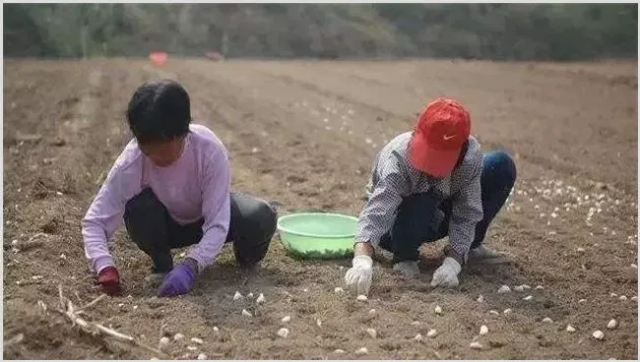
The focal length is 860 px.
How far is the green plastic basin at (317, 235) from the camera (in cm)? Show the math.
Edges: (277, 230), (357, 230)
True size: about 32.5 cm
Apparent size = 357 - 277 = 80 px
Distance = focal length * true size / apparent size = 860 * 32.5 / 80 = 349.4 cm
